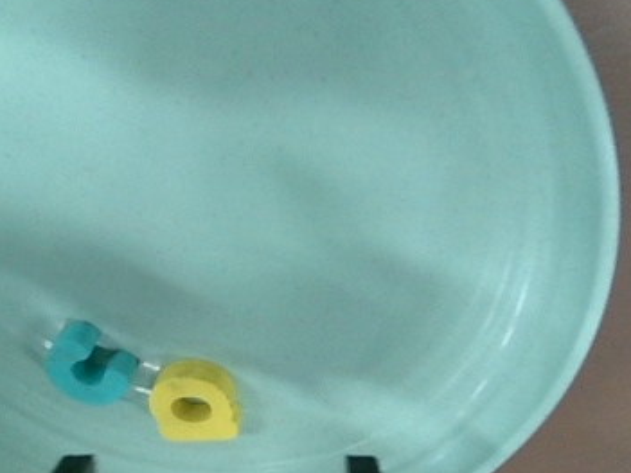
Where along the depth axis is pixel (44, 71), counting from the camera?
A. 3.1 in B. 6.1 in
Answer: B.
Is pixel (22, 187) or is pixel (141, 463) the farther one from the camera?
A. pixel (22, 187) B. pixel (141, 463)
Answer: B.
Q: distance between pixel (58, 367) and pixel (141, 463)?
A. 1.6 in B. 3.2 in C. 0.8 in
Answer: A.
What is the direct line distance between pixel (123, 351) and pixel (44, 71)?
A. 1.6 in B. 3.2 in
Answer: B.
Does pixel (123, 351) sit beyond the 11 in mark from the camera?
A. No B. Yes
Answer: A.
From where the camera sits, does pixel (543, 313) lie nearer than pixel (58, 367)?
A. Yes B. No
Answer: A.
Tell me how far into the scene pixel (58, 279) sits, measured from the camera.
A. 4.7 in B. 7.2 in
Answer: B.
